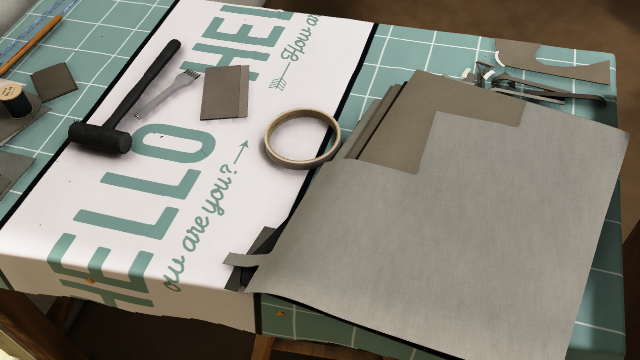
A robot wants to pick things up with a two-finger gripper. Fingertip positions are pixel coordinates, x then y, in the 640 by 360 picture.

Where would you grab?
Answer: [[126, 91], [156, 96]]

